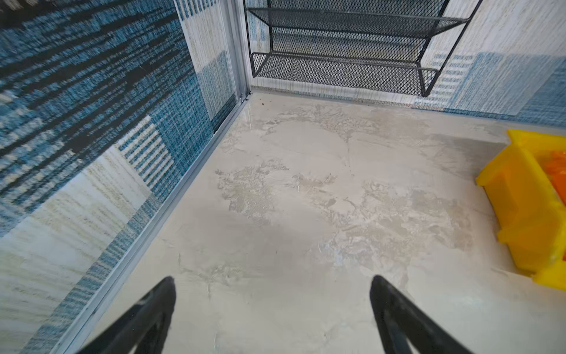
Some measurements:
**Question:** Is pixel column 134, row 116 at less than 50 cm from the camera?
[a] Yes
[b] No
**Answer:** a

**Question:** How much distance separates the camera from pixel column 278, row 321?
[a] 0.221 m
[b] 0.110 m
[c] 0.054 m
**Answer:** a

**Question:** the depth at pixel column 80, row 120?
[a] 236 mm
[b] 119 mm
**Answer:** a

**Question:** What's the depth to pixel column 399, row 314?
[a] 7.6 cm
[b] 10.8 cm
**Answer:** a

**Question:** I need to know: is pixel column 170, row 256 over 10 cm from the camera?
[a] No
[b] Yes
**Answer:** b

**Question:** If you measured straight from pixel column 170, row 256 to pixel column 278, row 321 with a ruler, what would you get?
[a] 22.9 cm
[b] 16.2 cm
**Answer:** b

